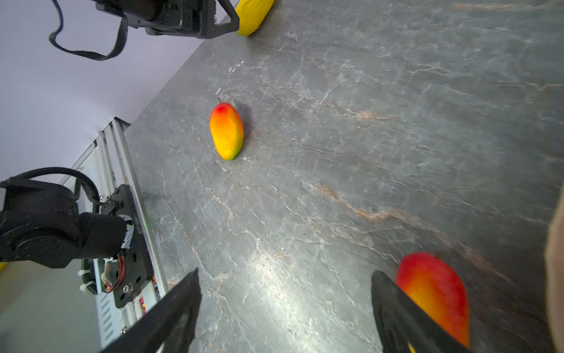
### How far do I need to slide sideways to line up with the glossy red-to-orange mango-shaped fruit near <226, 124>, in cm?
left: 7.9 cm

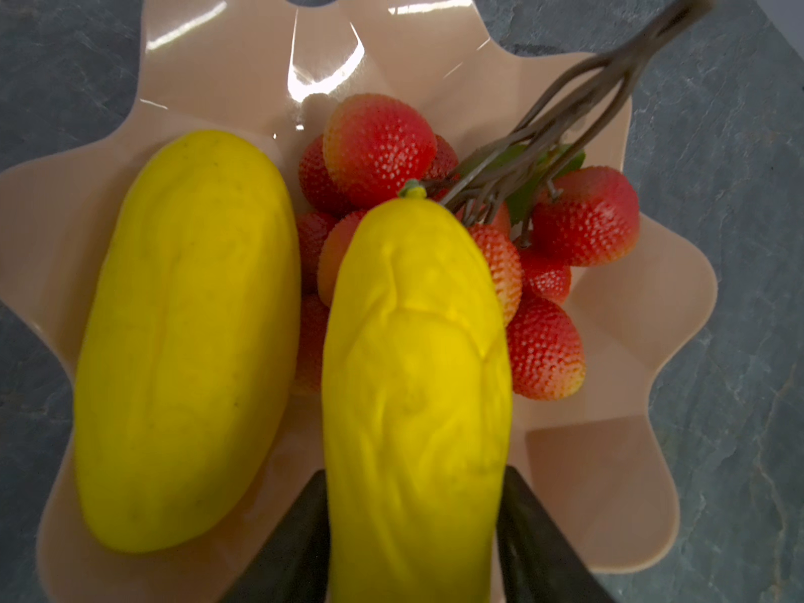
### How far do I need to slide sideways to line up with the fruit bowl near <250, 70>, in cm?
left: 6.3 cm

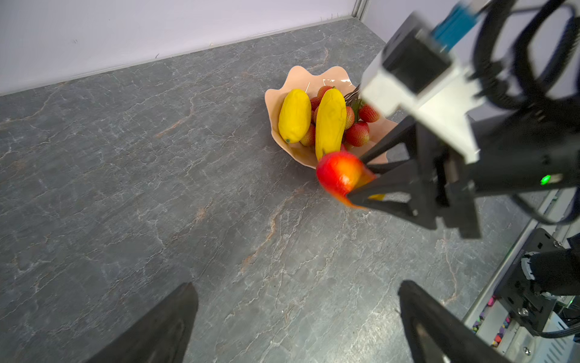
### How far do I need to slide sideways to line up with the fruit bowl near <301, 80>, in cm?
right: 2.3 cm

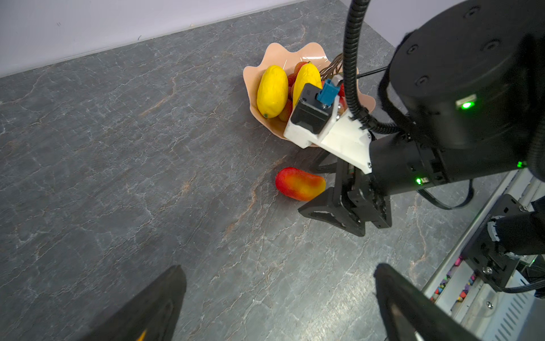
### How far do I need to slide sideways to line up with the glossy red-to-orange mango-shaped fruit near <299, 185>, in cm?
right: 4.3 cm

